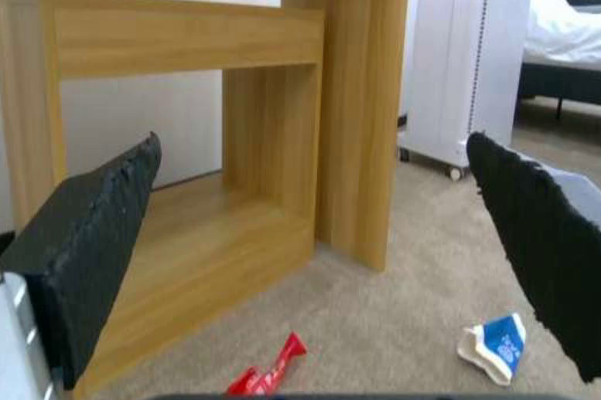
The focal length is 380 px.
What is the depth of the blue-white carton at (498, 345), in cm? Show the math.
Real size ≈ 11.3 cm
Opposite edges: (462, 333), (522, 354)
Size in pixels = √((522 - 462)² + (354 - 333)²) = 64 px
Distance from the camera = focal length · real size / size in pixels = 380 · 11.3 / 64 = 67.1 cm
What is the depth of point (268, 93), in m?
0.997
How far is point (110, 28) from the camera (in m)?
0.548
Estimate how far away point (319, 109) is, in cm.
99.9
